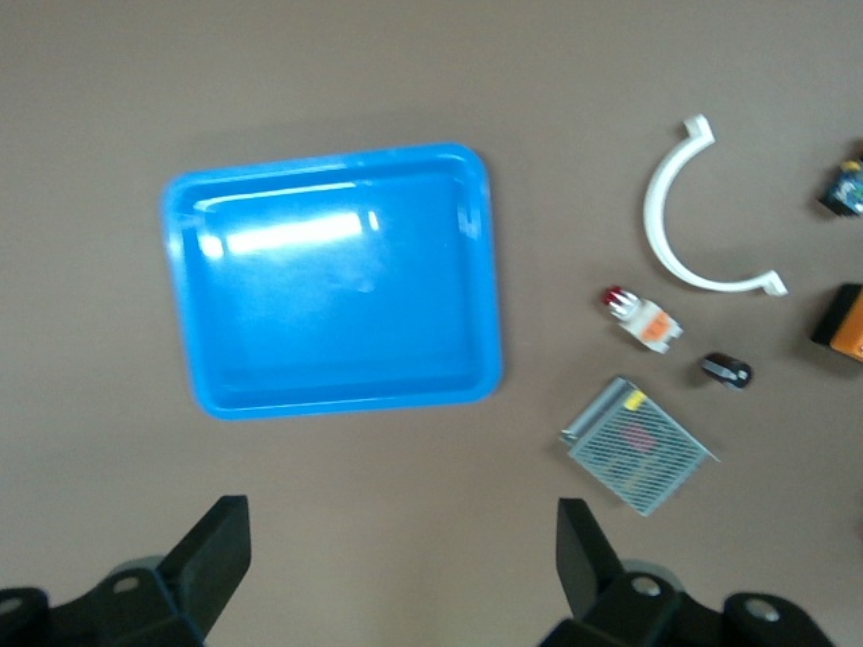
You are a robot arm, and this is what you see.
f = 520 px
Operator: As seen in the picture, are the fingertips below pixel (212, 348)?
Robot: Yes.
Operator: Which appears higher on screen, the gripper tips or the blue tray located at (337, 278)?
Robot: The blue tray located at (337, 278).
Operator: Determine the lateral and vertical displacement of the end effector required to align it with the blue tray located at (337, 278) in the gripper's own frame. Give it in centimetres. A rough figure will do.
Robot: 10 cm to the left; 8 cm up.
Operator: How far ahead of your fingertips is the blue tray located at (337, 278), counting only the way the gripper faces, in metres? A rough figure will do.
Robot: 0.41 m.
